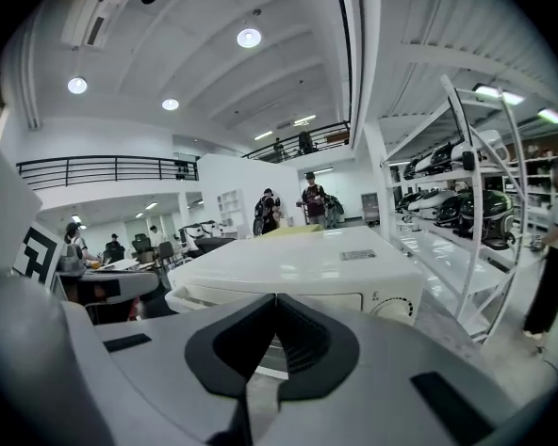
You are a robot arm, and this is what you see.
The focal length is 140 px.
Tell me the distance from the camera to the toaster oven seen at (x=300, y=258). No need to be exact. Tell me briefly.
That's 22 centimeters.
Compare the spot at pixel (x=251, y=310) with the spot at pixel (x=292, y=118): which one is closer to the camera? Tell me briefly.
Closer: the spot at pixel (x=251, y=310)
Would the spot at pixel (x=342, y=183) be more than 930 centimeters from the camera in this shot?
no
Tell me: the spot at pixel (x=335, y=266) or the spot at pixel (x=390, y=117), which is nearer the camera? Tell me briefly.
The spot at pixel (x=335, y=266) is nearer.
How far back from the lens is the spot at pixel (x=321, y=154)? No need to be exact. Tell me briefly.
About 485 centimeters from the camera.
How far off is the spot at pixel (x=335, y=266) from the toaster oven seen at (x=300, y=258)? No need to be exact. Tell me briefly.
The distance is about 7 centimeters.
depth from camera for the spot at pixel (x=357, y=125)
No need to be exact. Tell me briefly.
Approximately 271 centimeters.
